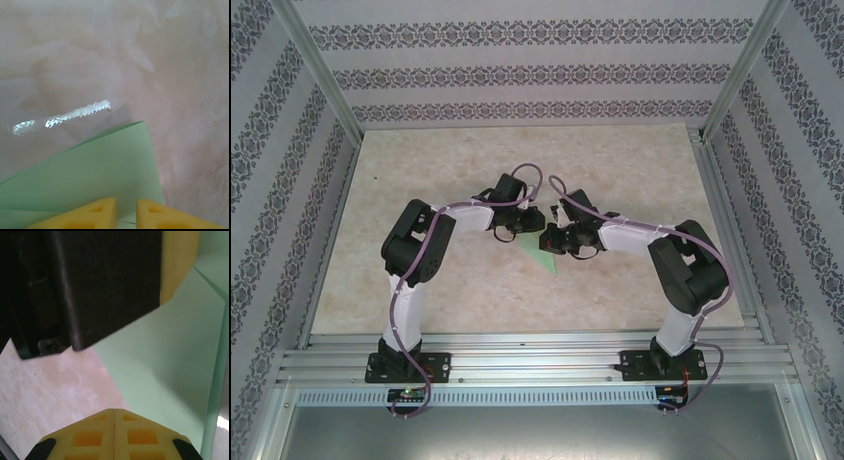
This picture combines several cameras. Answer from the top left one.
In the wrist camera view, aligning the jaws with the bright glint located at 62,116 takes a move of 24 mm left and 41 mm up.
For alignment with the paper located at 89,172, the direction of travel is left.
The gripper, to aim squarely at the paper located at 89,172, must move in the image up.
